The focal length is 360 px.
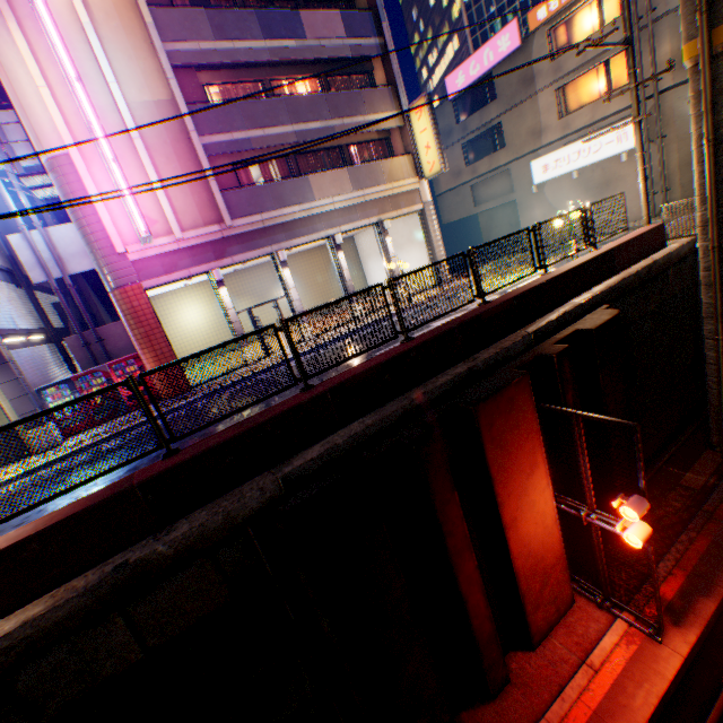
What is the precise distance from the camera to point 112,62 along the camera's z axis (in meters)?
12.5

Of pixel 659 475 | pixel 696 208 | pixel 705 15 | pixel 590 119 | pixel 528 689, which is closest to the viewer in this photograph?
pixel 528 689

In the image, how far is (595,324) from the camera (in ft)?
26.5

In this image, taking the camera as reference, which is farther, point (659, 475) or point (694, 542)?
point (659, 475)

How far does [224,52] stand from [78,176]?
7.33m

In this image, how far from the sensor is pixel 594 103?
1978cm

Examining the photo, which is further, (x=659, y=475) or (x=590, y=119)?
(x=590, y=119)

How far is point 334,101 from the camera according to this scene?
1633 centimetres

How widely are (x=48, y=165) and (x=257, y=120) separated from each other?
24.8 ft

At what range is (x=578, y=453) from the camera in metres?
7.29

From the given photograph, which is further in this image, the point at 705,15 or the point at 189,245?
the point at 189,245

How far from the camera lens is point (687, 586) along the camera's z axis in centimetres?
804

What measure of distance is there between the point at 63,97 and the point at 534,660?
20705 mm

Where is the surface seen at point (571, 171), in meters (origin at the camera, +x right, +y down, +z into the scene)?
(12.66, -11.50, 21.84)

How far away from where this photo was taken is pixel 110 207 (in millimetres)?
12820

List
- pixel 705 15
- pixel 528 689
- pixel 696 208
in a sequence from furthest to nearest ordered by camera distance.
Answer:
pixel 696 208
pixel 705 15
pixel 528 689

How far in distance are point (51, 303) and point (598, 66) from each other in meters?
33.1

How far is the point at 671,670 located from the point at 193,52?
22.2 m

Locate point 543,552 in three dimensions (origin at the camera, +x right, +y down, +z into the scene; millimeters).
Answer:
(3899, 4093, 7727)

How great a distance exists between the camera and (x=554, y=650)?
7.73 m

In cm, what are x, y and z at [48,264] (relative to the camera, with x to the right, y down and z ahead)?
(-1383, -426, 1595)

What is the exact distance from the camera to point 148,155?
13242 mm

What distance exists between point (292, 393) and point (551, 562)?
7619 millimetres
